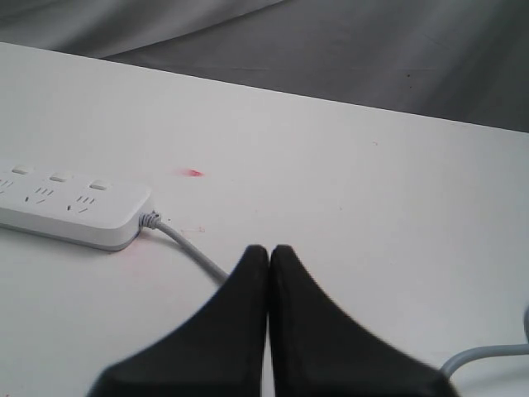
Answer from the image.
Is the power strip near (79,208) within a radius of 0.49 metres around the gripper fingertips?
Yes.
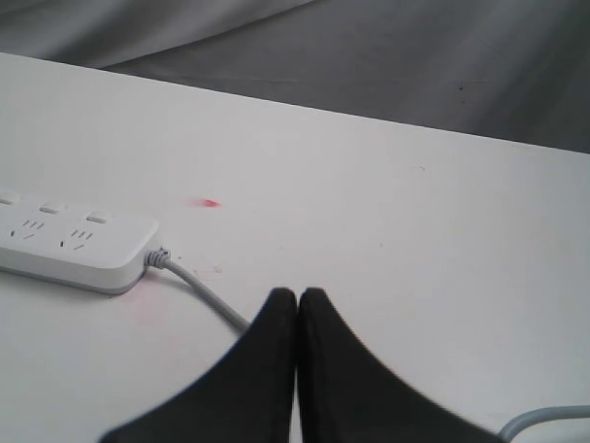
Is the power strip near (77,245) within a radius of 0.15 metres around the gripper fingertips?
No.
